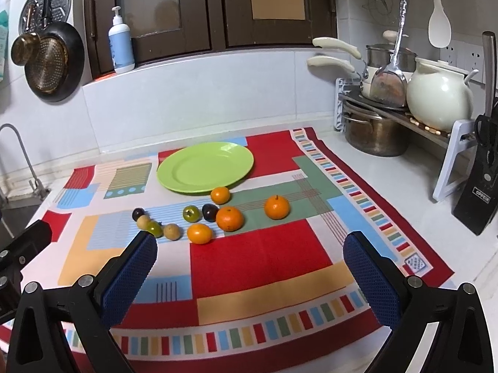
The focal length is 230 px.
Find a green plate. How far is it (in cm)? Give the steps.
Location: (200, 168)
Edges: (158, 179), (252, 155)
Apparent span = √((252 − 158)² + (179 − 155)²) = 97 px
True span ≈ 21.7 cm
Distance = focal length × true span ÷ apparent span = 230 × 21.7 ÷ 97 = 51.5 cm
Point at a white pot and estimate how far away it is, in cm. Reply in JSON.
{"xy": [438, 91], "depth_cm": 28.4}
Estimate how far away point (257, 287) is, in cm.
25.3
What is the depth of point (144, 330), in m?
0.195
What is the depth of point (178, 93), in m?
0.545
